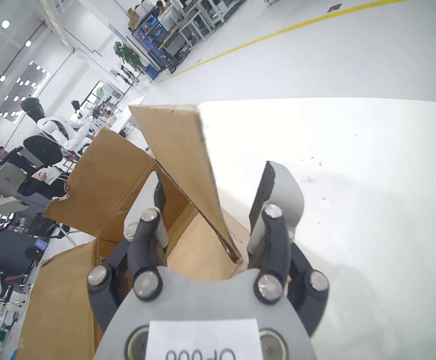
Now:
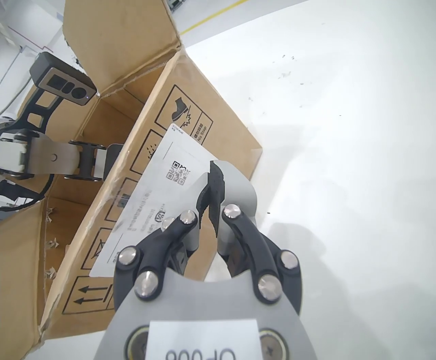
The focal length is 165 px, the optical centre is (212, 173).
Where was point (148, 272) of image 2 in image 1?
on the gripper
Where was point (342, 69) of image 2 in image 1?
[362, 200]
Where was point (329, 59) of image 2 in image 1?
[353, 182]
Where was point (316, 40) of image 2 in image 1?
[345, 152]
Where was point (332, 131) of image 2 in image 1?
[339, 264]
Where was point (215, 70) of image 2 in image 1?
[248, 142]
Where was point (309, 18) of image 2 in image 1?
[343, 122]
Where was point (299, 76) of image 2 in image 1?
[322, 188]
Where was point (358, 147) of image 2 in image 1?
[356, 290]
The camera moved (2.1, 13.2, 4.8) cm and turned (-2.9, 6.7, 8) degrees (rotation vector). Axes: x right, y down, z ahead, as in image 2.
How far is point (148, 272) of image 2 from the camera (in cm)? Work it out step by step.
Same point in image 1: it moves with the camera, so can't triangulate
Depth by eye ≈ 5.8 cm
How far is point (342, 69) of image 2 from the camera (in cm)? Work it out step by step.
Same point in image 1: (362, 200)
Lens distortion: too large to triangulate
Depth by eye ≈ 19.7 cm
